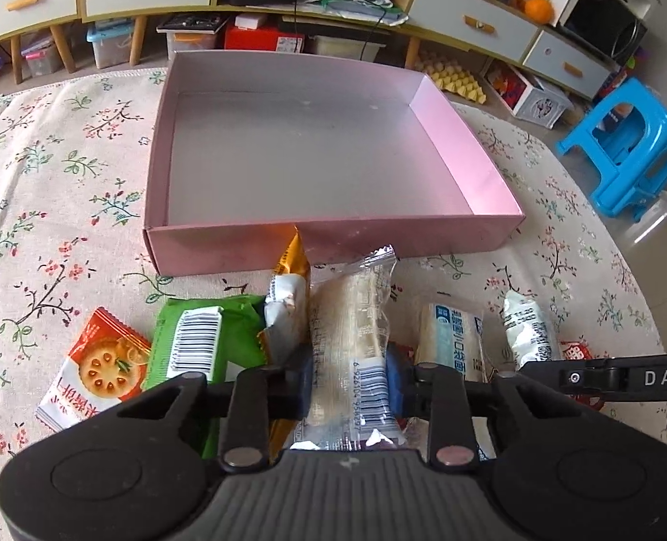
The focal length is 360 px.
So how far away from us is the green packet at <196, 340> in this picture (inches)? Approx. 5.3 inches.
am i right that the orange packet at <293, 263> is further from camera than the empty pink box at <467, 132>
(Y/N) N.
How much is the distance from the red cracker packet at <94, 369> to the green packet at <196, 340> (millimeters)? Approx. 68 millimeters.
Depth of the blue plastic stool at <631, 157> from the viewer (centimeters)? Approx. 86.3 centimeters.
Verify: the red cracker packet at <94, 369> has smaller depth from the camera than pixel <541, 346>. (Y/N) Y.
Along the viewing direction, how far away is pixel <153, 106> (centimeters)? Approx. 26.7 centimeters.
